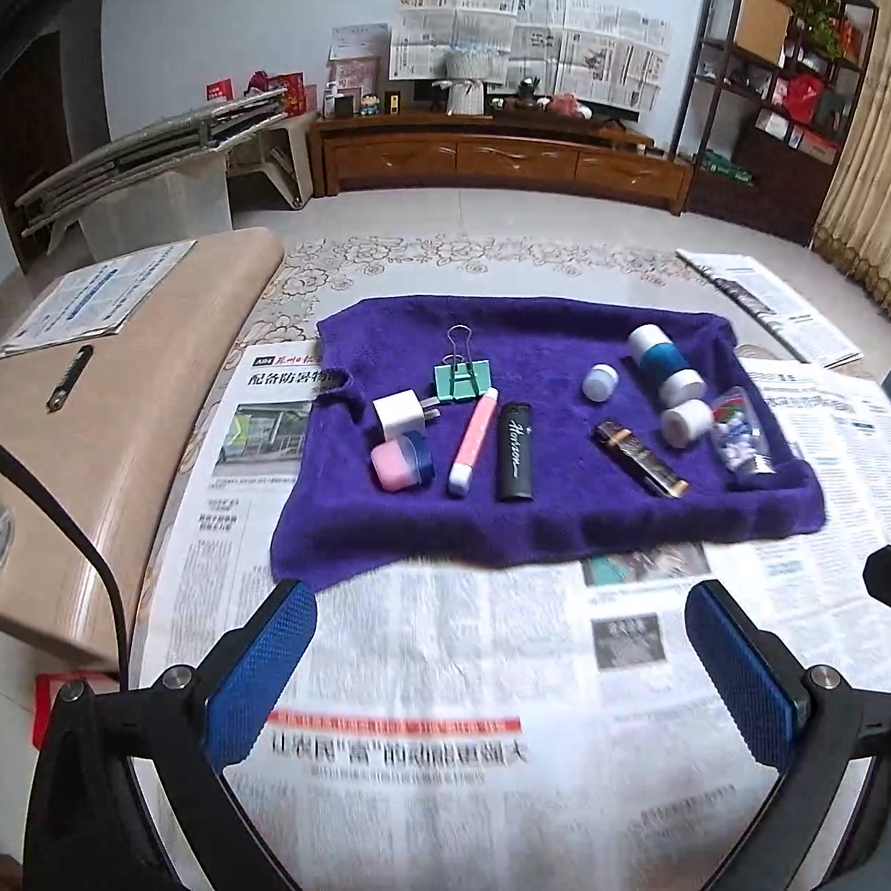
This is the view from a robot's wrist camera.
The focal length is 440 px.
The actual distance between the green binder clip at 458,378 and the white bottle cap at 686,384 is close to 17 cm.
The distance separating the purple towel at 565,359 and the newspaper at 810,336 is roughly 39 cm.
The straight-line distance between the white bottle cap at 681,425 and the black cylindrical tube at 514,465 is 13 cm.
